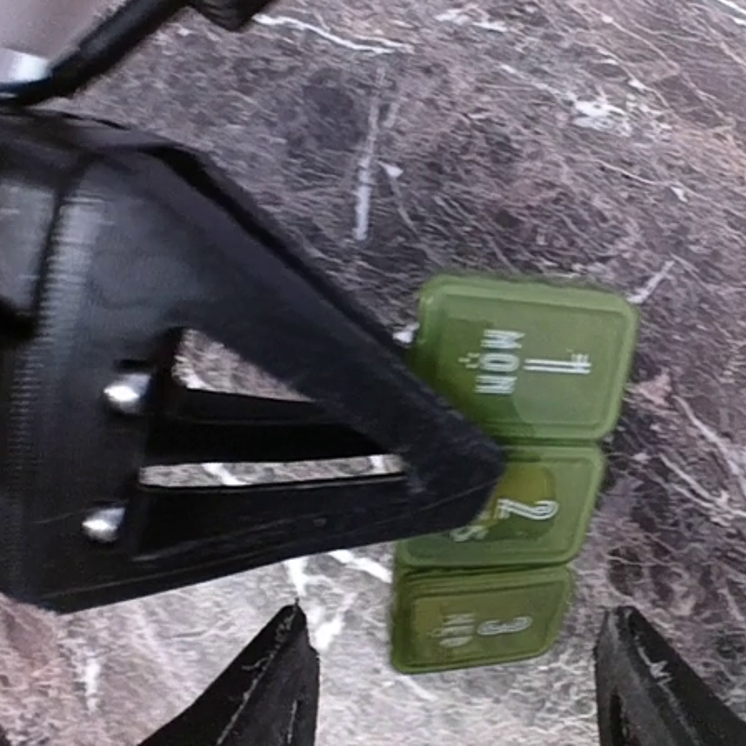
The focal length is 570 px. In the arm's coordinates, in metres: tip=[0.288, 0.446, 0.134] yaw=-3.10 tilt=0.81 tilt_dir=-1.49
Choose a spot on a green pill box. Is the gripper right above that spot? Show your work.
Green pill box: at (457, 620)
Going straight down, the gripper lands at: (463, 626)
Gap right in the picture ≈ -0.001 m
Gap up in the picture ≈ 0.001 m
Picture right, in the arm's axes = (cos(yaw), sin(yaw)) = (cos(-3.10), sin(-3.10)) = (-0.999, -0.042)
Picture up, in the arm's axes = (-sin(yaw), cos(yaw)) = (0.042, -0.999)
Move = gap right · picture right + gap up · picture up = -0.001 · (-0.999, -0.042) + 0.001 · (0.042, -0.999) = (0.001, -0.001) m
New position = tip + move = (0.288, 0.446) + (0.001, -0.001) = (0.289, 0.445) m
Length of the move = √(0.001² + (-0.001)²) = 0.001 m
Lined up (within 0.02 m)? 0.001 < 0.02, so yes
